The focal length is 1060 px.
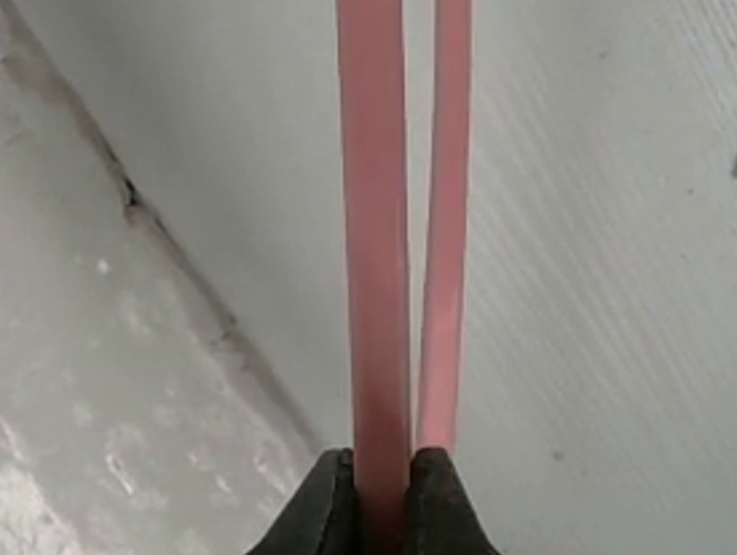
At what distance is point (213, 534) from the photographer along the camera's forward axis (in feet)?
1.253

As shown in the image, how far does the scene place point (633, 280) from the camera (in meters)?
0.348

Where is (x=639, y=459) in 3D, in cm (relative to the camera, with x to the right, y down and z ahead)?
(9.5, 6.4, 36.3)

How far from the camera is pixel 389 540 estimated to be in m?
0.113

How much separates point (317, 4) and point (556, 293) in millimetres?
121

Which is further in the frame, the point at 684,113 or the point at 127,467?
the point at 127,467

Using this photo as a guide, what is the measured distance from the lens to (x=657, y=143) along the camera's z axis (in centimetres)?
33.7

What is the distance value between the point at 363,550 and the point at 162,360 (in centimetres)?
26.9

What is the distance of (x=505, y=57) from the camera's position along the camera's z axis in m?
0.337

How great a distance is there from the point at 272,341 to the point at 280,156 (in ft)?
0.207

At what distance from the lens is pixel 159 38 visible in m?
0.346

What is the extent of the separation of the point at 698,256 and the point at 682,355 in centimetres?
3.4

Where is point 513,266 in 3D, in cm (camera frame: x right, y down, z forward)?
(4.8, -0.3, 35.2)

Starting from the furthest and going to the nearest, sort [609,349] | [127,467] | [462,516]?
[127,467] → [609,349] → [462,516]

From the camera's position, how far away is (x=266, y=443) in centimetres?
37.2

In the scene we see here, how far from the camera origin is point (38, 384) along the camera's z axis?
0.375 meters

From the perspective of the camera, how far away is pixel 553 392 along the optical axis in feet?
1.182

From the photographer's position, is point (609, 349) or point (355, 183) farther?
point (609, 349)

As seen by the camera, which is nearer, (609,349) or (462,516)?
(462,516)

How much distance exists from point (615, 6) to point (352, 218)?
9.07 inches

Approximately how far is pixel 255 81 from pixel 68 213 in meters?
0.078

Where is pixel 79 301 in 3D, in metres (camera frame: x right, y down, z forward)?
(-0.098, 0.009, 0.367)

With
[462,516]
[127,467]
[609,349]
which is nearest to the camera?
[462,516]
